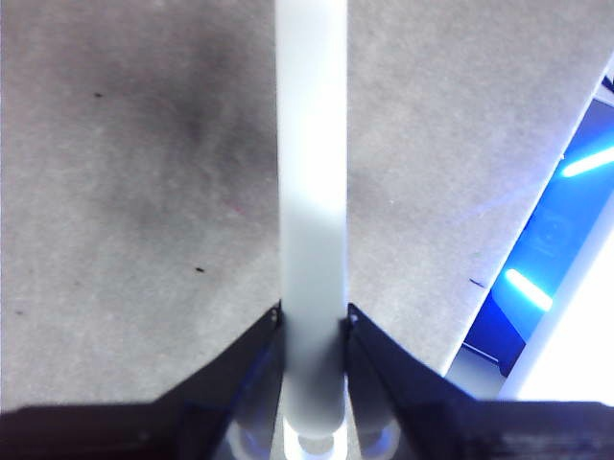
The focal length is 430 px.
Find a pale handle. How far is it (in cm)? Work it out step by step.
Position in the image: (312, 192)
Edges: (279, 230), (345, 229)
Apparent size = sqrt((345 - 279)**2 + (230 - 229)**2) = 66 px
Actual size ~ 1.7 cm
Distance from the camera = focal length * actual size / apparent size = 430 * 1.7 / 66 = 11.1 cm
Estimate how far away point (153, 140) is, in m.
0.259
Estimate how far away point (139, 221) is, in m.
0.263
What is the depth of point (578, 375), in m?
0.238
